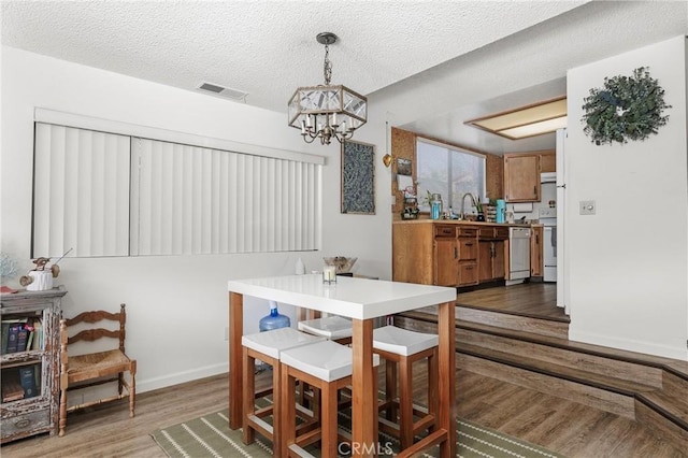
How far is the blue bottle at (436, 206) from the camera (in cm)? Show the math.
Edge pixels: (436, 193), (435, 219)
True span ≈ 34.7 cm
Span in pixels = sqrt((436 - 435)^2 + (219 - 193)^2) = 26 px
Focal length ≈ 410 px
Distance = focal length * true span / span in pixels = 410 * 34.7 / 26 = 547.2 cm
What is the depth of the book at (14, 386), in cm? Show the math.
Edge pixels: (12, 371), (12, 401)
True span ≈ 18.1 cm
Span in pixels = 401 - 371 = 30 px
Distance = focal length * true span / span in pixels = 410 * 18.1 / 30 = 247.4 cm
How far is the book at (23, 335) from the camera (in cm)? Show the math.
Edge pixels: (25, 323), (20, 351)
True span ≈ 17.0 cm
Span in pixels = sqrt((25 - 20)^2 + (351 - 323)^2) = 28 px
Distance = focal length * true span / span in pixels = 410 * 17.0 / 28 = 248.9 cm
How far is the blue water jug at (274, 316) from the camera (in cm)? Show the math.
Edge pixels: (258, 322), (290, 322)
True span ≈ 28.7 cm
Span in pixels = 290 - 258 = 32 px
Distance = focal length * true span / span in pixels = 410 * 28.7 / 32 = 367.7 cm
